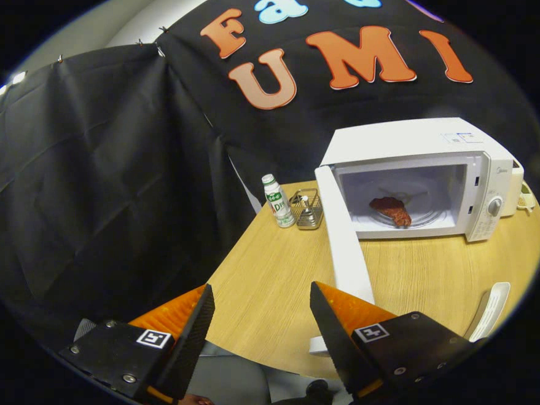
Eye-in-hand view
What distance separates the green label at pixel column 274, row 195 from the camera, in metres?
~0.607 metres
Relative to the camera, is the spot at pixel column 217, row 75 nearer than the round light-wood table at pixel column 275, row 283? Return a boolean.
false
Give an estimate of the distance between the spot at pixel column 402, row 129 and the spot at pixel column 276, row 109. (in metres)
~0.576 metres
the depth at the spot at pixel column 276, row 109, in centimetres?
~80.5 centimetres
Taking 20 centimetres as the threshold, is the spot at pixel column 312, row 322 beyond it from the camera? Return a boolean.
true
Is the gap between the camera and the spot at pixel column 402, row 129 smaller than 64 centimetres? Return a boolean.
true
